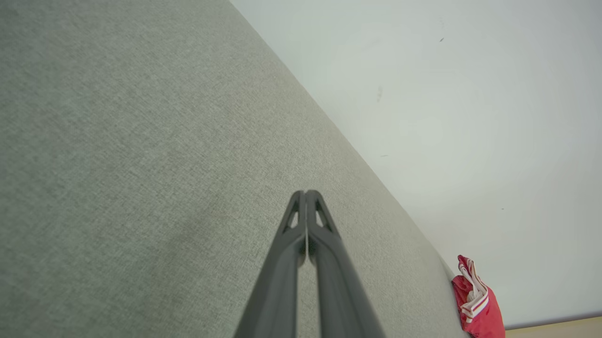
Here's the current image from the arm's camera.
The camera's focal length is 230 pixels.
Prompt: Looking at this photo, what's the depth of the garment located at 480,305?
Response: about 42.6cm

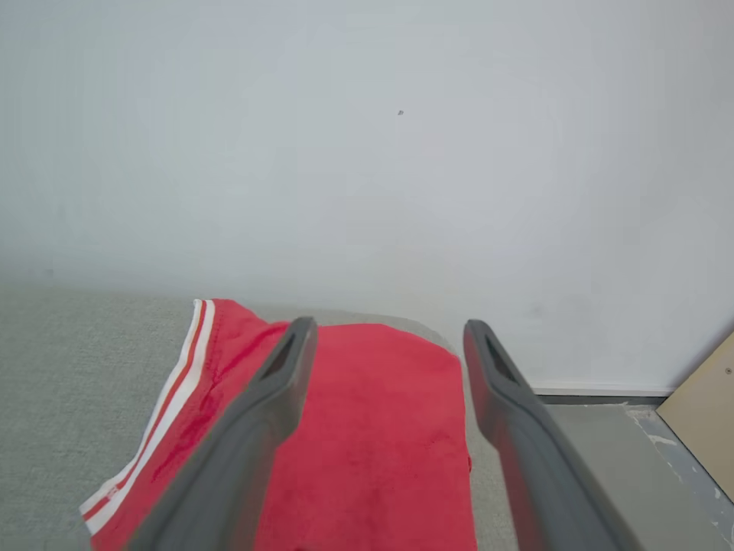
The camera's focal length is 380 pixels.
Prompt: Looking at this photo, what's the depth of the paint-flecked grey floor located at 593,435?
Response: about 84.6cm

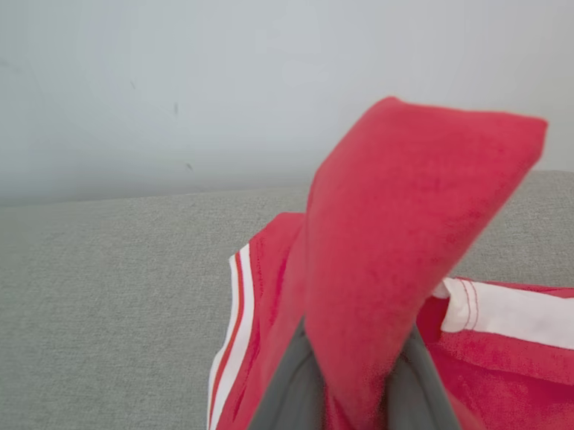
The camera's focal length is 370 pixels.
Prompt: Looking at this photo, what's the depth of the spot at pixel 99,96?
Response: about 46.9cm

